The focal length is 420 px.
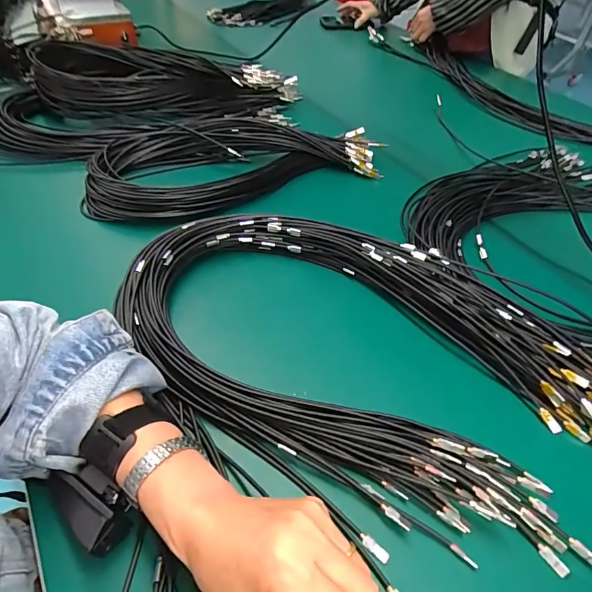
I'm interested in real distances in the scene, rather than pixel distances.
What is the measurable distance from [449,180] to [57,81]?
69.4cm

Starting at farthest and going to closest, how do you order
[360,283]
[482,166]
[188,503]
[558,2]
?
[558,2]
[482,166]
[360,283]
[188,503]

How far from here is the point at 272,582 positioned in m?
0.199

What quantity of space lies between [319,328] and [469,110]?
2.430ft

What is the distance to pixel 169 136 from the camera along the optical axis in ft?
2.261

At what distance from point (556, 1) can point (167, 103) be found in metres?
1.050

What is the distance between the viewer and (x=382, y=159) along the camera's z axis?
0.706 m

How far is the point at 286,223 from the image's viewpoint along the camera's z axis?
0.522 meters

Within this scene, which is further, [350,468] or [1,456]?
[350,468]

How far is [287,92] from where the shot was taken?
0.895m

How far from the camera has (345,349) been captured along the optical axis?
0.541 metres

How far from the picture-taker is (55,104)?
0.749 m

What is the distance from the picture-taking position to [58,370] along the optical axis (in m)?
0.300

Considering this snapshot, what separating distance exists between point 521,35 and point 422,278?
3.357 feet

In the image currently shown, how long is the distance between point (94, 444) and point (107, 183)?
0.398 m

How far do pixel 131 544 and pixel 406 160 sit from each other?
0.657m

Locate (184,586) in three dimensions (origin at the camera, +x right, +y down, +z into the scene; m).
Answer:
(-0.078, 0.204, 0.292)

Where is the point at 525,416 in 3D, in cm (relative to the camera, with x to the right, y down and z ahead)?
(22.6, 11.9, 41.1)

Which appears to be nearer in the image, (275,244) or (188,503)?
(188,503)

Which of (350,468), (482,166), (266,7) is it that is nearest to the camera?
(350,468)

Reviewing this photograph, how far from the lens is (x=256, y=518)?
0.232 m

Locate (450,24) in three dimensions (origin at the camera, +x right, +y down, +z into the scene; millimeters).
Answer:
(412, -721, 1107)
